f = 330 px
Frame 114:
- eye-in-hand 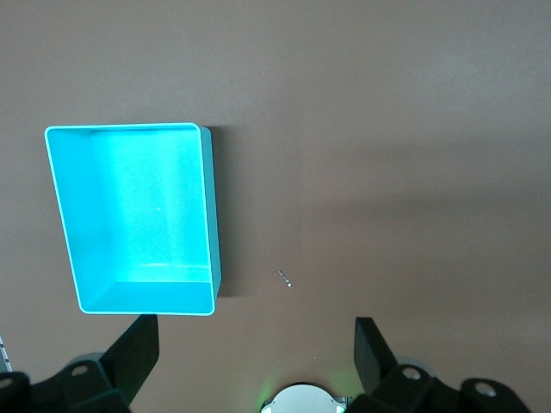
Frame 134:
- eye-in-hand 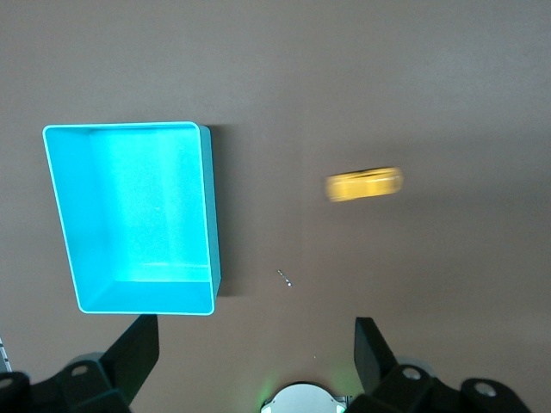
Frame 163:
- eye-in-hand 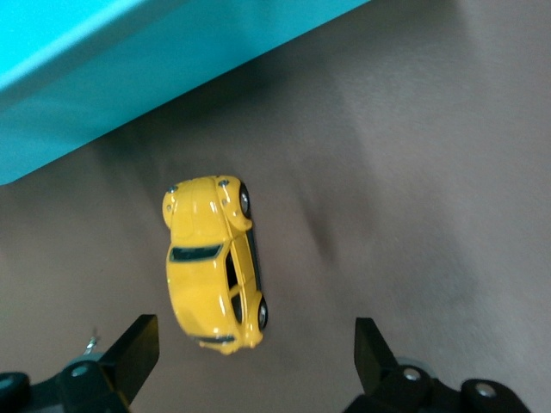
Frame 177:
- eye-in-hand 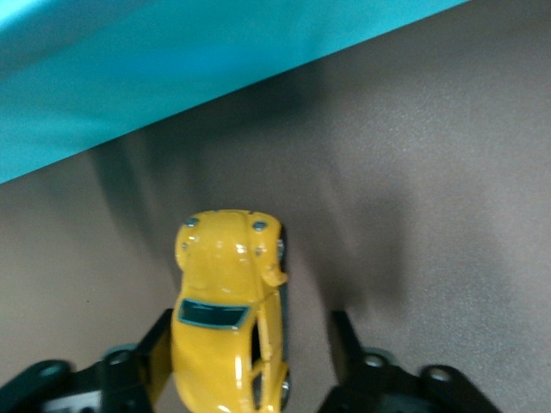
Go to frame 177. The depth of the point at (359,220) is 138 mm.
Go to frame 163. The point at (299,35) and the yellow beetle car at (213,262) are 117 mm apart.
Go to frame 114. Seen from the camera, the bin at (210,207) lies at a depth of 532 mm.
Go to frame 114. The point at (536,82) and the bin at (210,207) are 540 mm apart.
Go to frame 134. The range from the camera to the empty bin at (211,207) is 538 mm.
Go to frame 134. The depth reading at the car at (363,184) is 551 mm.
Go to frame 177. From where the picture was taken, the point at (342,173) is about 137 mm away.
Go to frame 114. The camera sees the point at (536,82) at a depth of 507 mm.
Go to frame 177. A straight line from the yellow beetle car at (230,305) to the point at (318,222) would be 50 mm long.
